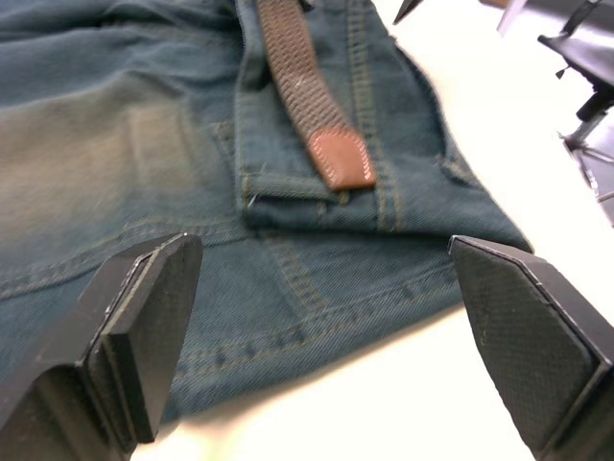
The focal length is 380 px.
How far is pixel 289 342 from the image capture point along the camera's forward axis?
6.05 inches

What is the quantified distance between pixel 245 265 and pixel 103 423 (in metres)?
0.114

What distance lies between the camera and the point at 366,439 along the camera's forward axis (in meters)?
0.141

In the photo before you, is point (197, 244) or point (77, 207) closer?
point (197, 244)

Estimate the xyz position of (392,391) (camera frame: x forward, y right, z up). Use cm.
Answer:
(15.3, 3.5, -6.7)

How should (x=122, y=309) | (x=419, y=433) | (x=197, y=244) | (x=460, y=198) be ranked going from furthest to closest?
(x=460, y=198) > (x=419, y=433) > (x=197, y=244) > (x=122, y=309)

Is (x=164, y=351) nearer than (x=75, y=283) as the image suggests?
Yes

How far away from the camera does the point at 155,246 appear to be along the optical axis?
8.2 centimetres

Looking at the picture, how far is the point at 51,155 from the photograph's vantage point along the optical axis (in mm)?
194

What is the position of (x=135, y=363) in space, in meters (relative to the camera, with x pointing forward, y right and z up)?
(0.061, -0.028, -0.022)

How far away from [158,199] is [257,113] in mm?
77

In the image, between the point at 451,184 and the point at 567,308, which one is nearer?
the point at 567,308

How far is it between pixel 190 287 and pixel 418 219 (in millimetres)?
127

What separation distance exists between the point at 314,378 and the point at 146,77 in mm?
200

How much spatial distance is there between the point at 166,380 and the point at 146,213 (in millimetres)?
126

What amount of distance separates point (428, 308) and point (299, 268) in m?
0.061

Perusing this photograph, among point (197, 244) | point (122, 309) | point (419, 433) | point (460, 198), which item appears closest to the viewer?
point (122, 309)

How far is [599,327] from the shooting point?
0.201 ft

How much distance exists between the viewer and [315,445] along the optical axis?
0.138 metres

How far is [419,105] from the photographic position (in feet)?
0.825

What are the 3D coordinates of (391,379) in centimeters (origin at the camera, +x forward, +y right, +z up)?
(15.6, 3.6, -6.3)

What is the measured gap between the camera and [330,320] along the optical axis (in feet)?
0.531

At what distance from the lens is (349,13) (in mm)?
275
